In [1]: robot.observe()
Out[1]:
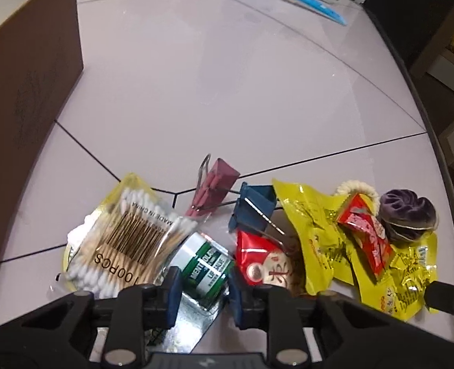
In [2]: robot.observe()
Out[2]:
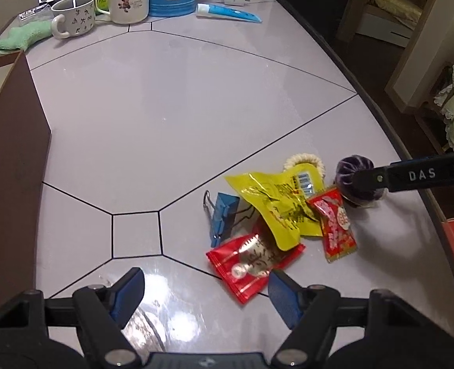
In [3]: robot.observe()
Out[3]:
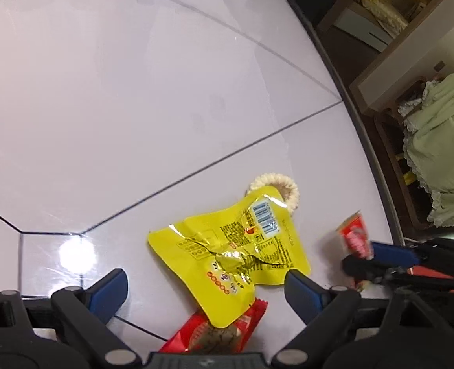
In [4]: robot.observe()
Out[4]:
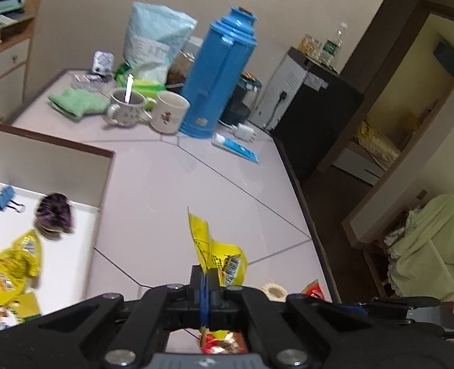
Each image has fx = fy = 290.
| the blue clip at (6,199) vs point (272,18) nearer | blue clip at (6,199) |
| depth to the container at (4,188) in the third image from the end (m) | 0.174 |
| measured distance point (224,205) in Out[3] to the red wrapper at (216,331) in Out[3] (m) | 0.104 |
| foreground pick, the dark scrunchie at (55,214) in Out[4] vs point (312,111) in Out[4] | dark scrunchie at (55,214) in Out[4] |
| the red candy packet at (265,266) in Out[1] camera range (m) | 0.189 |
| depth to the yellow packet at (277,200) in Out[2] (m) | 0.258 |
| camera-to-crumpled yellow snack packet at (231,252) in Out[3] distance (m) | 0.203 |
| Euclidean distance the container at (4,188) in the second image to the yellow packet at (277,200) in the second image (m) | 0.229 |
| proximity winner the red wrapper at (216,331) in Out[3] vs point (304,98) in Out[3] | red wrapper at (216,331) in Out[3] |
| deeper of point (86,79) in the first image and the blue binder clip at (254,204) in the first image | point (86,79) in the first image |
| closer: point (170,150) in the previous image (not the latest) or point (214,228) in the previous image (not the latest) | point (214,228) in the previous image (not the latest) |
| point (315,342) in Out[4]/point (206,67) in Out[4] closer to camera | point (315,342) in Out[4] |
